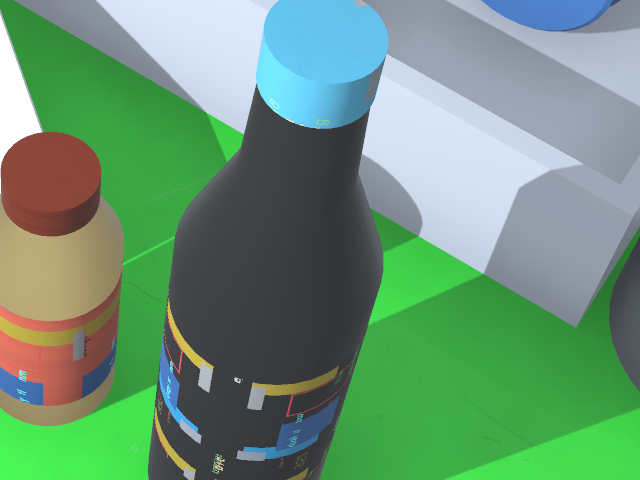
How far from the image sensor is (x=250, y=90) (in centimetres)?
64.0

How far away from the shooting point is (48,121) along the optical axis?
0.653m

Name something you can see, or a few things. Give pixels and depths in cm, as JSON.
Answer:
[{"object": "bottle", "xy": [276, 263], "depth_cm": 43.2}]

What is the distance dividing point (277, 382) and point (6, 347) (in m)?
0.117

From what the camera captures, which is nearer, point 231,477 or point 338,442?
point 231,477

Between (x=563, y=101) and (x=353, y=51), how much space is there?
12.62 inches

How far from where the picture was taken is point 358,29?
1.284 ft

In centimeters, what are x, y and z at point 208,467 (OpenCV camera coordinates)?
(-3.5, 7.2, 51.5)

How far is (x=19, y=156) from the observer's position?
49.4 cm

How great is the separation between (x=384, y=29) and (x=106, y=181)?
26.8cm

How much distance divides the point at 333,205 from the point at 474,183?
19.0 centimetres

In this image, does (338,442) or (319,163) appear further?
(338,442)

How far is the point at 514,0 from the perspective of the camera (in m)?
0.698

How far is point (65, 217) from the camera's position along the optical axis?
48.8 centimetres

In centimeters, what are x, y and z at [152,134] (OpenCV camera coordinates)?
(-6.7, -4.2, 65.6)

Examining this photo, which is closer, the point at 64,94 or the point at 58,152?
the point at 58,152

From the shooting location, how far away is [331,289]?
442mm

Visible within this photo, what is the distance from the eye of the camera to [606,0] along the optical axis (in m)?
0.670
